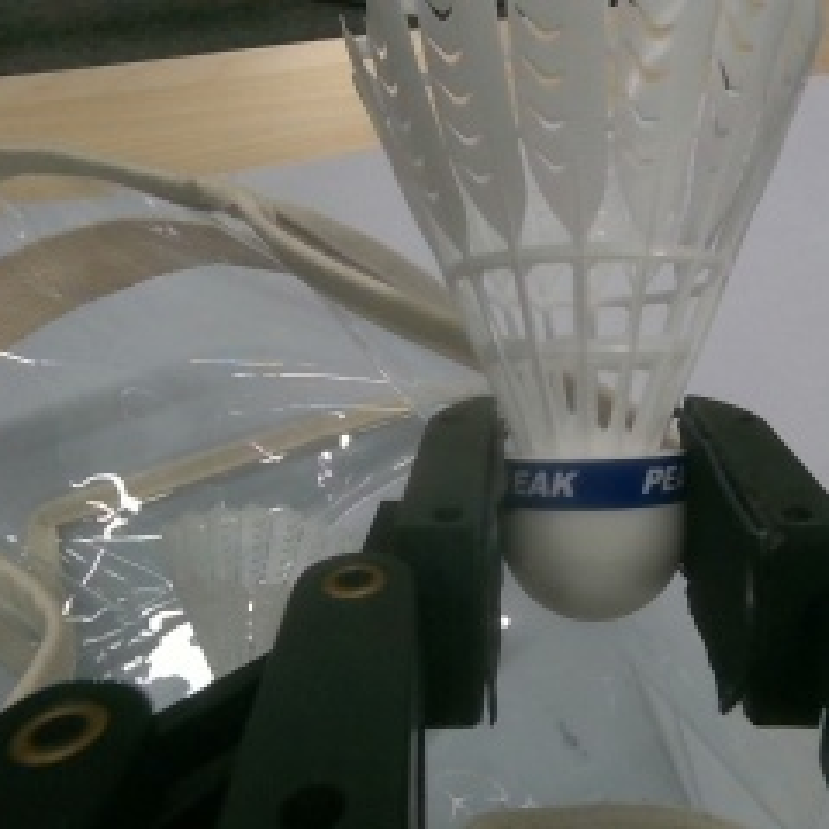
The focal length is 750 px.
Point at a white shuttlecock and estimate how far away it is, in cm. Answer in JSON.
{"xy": [240, 550], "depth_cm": 29.6}
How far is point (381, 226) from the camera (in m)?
0.372
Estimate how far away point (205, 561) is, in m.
0.292
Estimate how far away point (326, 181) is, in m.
0.375
